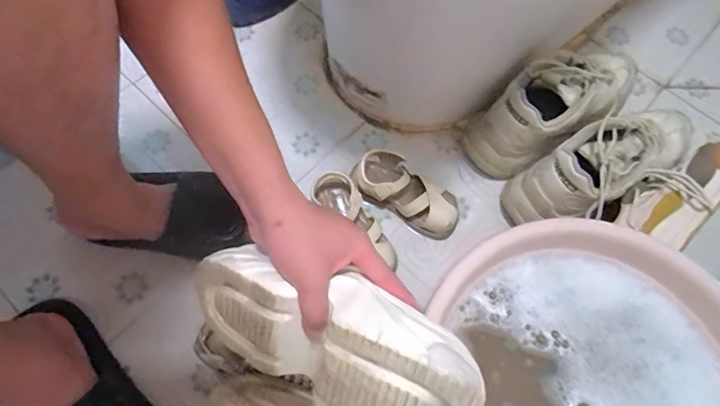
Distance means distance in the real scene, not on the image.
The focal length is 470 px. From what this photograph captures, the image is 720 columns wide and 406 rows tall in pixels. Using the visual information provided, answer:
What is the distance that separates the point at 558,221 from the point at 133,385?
1.661 ft

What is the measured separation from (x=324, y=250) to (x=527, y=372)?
261mm

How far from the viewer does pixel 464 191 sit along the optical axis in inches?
26.28

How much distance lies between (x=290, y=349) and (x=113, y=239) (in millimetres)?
293

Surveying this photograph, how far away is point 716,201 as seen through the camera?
1.835 feet

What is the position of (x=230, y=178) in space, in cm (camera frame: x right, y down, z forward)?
(-10.6, -2.0, 38.1)

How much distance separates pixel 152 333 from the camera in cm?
55.9

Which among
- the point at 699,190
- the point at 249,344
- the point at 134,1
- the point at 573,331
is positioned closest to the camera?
the point at 134,1

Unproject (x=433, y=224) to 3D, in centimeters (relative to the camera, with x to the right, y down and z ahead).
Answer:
(9.9, 2.9, 62.3)

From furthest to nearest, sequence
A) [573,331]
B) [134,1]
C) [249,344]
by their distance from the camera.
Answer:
[573,331], [249,344], [134,1]

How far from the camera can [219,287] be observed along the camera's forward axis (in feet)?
1.39

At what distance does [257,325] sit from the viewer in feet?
1.36

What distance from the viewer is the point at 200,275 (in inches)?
17.06

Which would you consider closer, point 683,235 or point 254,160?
point 254,160

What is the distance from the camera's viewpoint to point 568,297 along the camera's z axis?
499mm

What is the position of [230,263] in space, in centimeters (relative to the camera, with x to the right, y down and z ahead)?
(-11.1, 5.2, 40.1)

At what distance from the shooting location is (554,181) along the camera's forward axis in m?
0.57

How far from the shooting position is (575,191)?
1.836ft

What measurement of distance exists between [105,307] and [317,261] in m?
0.35

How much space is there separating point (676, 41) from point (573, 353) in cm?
62.4

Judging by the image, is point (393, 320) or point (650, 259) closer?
point (393, 320)

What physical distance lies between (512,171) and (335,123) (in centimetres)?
26.8

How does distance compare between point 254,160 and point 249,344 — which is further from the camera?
point 249,344
